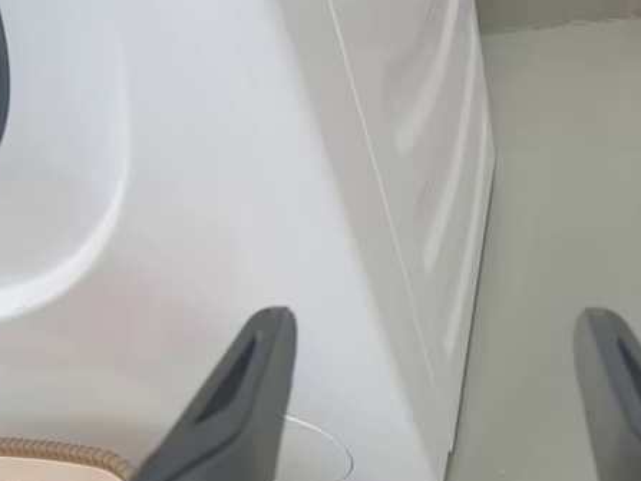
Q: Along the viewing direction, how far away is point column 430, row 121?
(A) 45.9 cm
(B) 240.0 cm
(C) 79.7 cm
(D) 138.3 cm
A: (A)
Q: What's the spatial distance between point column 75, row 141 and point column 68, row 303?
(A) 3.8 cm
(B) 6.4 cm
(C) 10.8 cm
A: (C)
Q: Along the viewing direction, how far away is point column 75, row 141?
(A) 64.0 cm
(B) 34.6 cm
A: (B)
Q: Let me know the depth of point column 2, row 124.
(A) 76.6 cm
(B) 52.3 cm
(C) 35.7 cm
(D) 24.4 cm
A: (C)
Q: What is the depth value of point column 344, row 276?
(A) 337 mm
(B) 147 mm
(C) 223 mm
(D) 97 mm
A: (A)
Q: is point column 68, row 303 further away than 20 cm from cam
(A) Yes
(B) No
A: (A)
